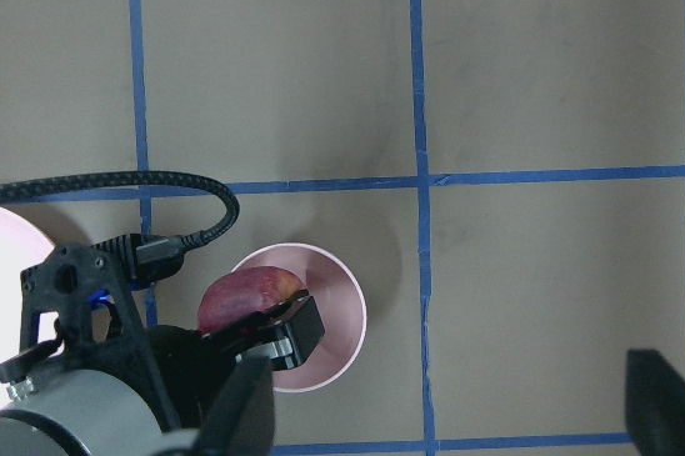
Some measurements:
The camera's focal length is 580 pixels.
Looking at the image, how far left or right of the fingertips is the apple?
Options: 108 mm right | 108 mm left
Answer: 108 mm left
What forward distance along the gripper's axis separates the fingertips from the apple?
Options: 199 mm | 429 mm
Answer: 199 mm
